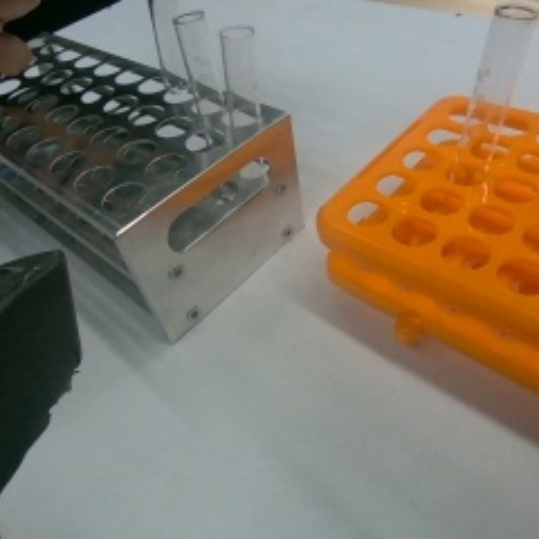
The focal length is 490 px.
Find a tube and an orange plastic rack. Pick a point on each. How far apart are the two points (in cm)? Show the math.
Tube: pixel (479, 149), depth ≈ 22.4 cm
Orange plastic rack: pixel (452, 252), depth ≈ 19.6 cm
Difference in the image plane ≈ 5.4 cm
Depth difference = 22.4 - 19.6 = 2.8 cm
Distance = sqrt(difference in the image plane^2 + depth difference^2) = sqrt(5.4^2 + 2.8^2) = 6.1 cm
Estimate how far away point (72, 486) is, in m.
0.198
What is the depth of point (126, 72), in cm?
28.8
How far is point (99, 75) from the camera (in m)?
0.291
